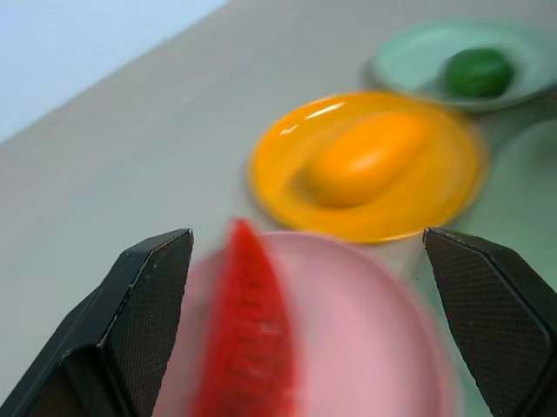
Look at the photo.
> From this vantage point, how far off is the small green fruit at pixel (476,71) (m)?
around 0.325 m
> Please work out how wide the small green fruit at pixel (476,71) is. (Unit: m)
around 0.064 m
